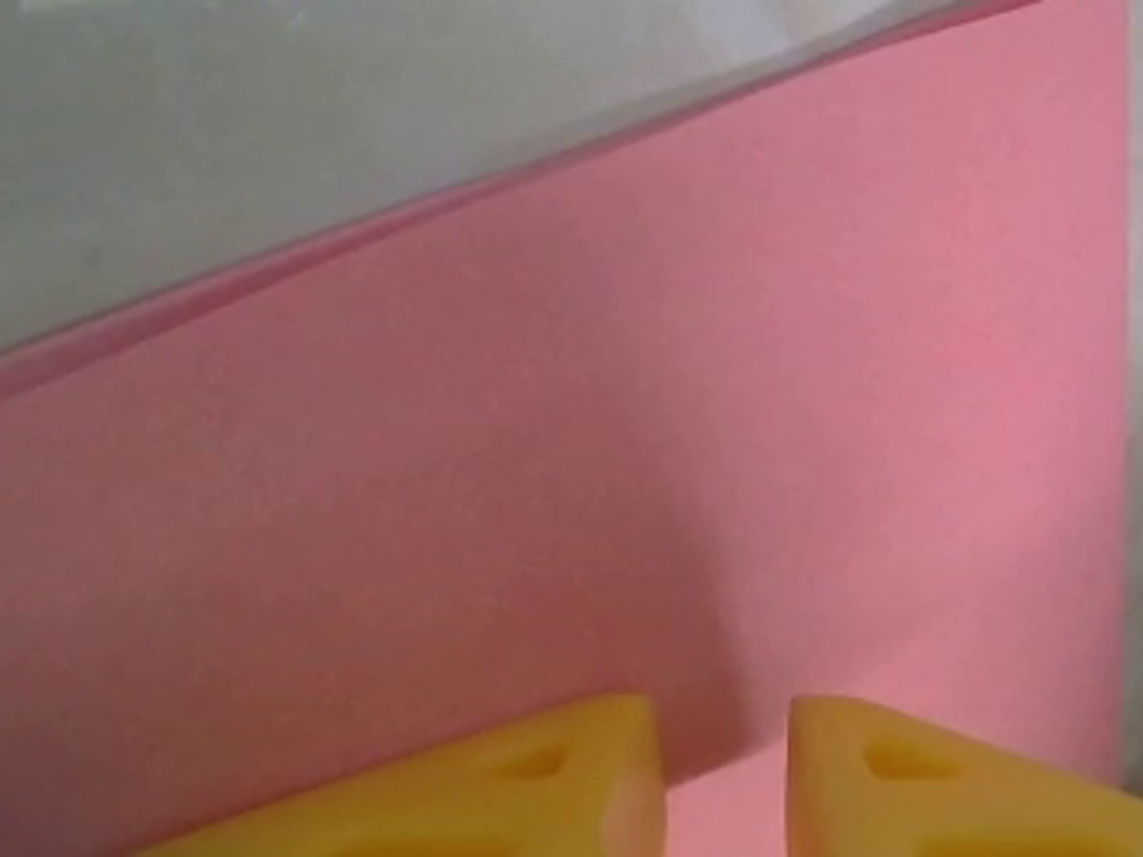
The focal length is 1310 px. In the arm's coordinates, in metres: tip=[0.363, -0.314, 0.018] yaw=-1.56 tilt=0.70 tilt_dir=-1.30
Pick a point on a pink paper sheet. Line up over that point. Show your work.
Pink paper sheet: at (719, 413)
Where the gripper would land: (692, 737)
Offset right in the picture ≈ 0.002 m
Offset up in the picture ≈ 0.025 m
Picture right, in the arm's axes = (cos(yaw), sin(yaw)) = (cos(-1.56), sin(-1.56)) = (0.011, -1.000)
Picture up, in the arm's axes = (-sin(yaw), cos(yaw)) = (1.000, 0.011)
Move = offset right * picture right + offset up * picture up = 0.002 * (0.011, -1.000) + 0.025 * (1.000, 0.011) = (0.025, -0.002) m
Target = tip + move = (0.363, -0.314) + (0.025, -0.002) = (0.388, -0.316) m
Length of the move = sqrt(0.025^2 + (-0.002)^2) = 0.025 m
Lined up before the move (within 0.02 m)? 0.025 >= 0.02, so no
